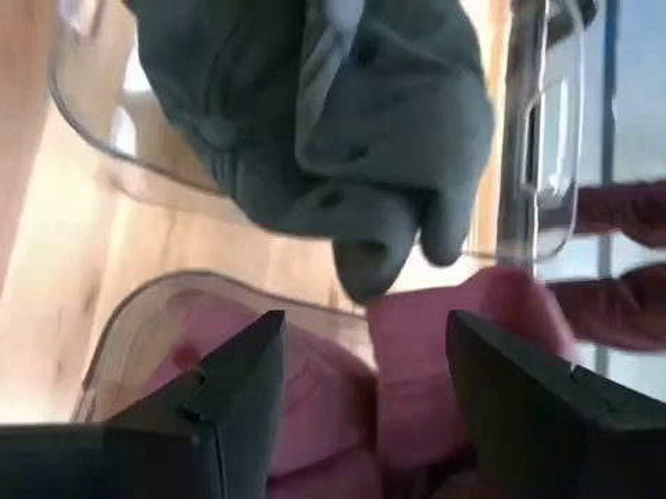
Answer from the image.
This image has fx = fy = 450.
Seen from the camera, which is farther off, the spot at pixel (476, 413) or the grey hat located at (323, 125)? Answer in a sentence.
The grey hat located at (323, 125), it's more distant.
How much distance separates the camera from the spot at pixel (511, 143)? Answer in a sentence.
It's about 36.9 centimetres away.
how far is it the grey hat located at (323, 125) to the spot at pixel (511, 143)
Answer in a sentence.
I'd say 25.4 centimetres.
